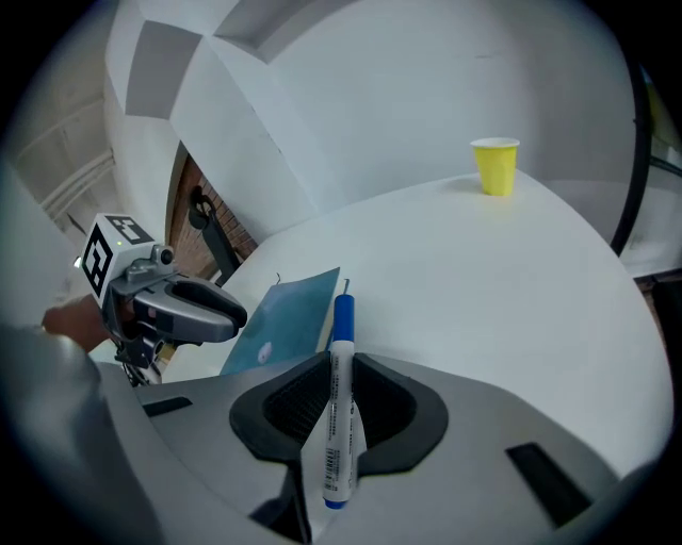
camera-to-pixel (469, 263) distance = 5.0 inches
viewer distance to pixel (431, 188) = 10.7 inches
pixel (435, 257) camera range = 6.0 inches
pixel (405, 194) camera range = 12.0 inches
measured depth of pixel (331, 130) = 11.2 inches
